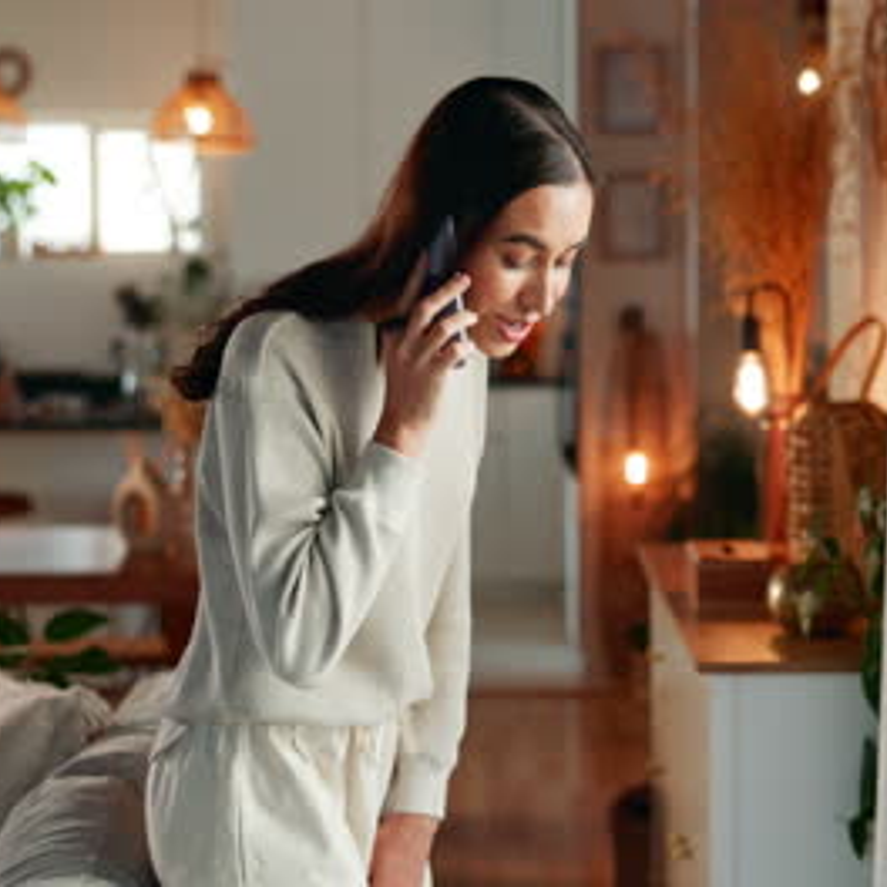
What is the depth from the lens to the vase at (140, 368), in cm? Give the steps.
Opposite edges: (137, 328), (137, 401)
True size across the view: about 34.5 cm
Size in the image = 401 - 328 = 73 px
Focal length: about 2110 px
Distance from the camera = focal length * true size / size in the image = 2110 * 34.5 / 73 = 997.2 cm
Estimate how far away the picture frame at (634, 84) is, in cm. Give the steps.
Opposite edges: (629, 44), (629, 135)
True size across the view: about 28.1 cm
Size in the image = 135 - 44 = 91 px
Distance from the camera = focal length * true size / size in the image = 2110 * 28.1 / 91 = 651.5 cm
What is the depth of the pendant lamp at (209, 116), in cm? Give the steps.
Opposite edges: (150, 132), (254, 131)
True size across the view: about 30.5 cm
Size in the image = sqrt((254 - 150)^2 + (132 - 131)^2) = 104 px
Distance from the camera = focal length * true size / size in the image = 2110 * 30.5 / 104 = 618.8 cm
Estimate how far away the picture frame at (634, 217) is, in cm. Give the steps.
Opposite edges: (634, 173), (634, 260)
True size across the view: about 27.9 cm
Size in the image = 260 - 173 = 87 px
Distance from the camera = focal length * true size / size in the image = 2110 * 27.9 / 87 = 676.7 cm
